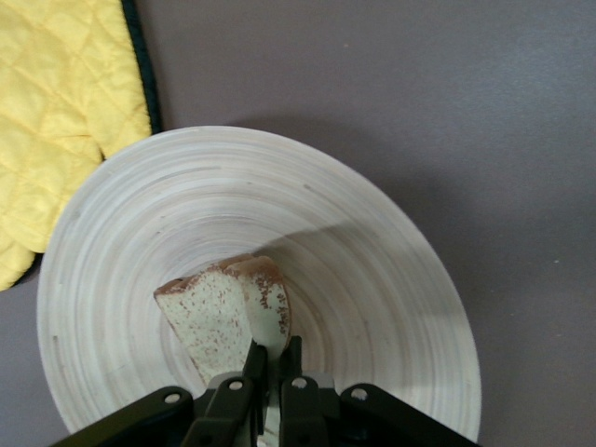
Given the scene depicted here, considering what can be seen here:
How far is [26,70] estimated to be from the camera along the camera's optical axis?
254mm

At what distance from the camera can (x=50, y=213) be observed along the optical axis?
10.52 inches

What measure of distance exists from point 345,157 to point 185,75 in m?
0.124

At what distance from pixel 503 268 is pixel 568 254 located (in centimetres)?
3.3

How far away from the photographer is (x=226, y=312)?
164 mm

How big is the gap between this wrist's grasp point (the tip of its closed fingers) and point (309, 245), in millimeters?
72

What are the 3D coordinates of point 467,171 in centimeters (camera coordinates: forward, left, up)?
(20.6, -9.6, 3.1)

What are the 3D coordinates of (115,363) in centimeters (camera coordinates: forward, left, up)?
(27.2, 14.1, -10.6)

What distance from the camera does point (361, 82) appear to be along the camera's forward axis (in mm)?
214

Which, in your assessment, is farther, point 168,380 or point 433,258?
point 168,380

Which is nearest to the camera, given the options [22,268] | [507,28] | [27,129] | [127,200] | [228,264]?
[228,264]

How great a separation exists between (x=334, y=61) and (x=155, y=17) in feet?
0.430

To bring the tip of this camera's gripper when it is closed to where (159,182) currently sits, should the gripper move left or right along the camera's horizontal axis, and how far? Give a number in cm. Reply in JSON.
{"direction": "left", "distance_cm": 7.7}

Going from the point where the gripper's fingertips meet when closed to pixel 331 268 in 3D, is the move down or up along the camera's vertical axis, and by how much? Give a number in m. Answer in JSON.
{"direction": "up", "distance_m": 0.034}

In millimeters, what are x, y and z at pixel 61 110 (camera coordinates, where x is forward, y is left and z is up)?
(255, 171, 82)

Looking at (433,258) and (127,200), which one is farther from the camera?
(127,200)

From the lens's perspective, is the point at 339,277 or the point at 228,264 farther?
the point at 339,277

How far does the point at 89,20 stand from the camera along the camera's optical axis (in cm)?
24.1

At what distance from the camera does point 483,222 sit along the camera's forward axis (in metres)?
0.208

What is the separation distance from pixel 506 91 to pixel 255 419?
0.201m

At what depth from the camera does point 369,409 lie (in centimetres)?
10.2

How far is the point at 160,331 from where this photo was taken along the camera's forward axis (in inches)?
10.44

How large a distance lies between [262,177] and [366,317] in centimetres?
10.3

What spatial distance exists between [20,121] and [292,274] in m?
0.227

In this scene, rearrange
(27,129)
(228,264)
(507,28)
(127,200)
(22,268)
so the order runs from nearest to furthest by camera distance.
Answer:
(228,264)
(507,28)
(127,200)
(27,129)
(22,268)

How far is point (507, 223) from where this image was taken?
20.5 centimetres

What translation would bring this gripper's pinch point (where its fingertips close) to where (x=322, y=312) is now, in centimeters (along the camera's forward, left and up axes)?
(6.3, -2.5, 0.5)
